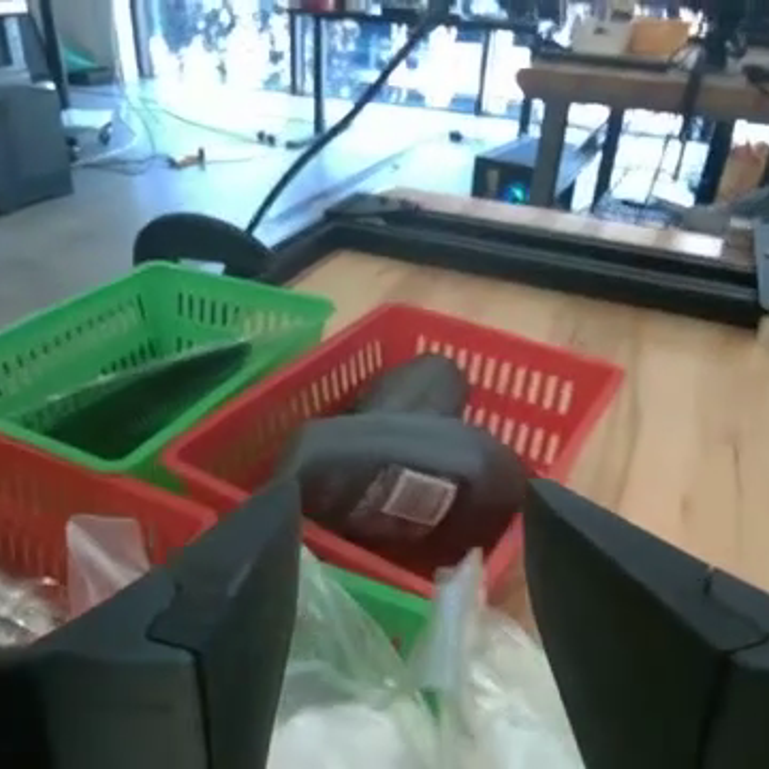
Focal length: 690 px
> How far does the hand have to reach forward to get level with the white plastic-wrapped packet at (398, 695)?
2.6 cm.
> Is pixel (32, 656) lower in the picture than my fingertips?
Yes.
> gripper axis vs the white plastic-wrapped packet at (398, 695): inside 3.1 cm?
No.
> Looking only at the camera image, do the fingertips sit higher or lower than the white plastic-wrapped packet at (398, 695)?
Higher.
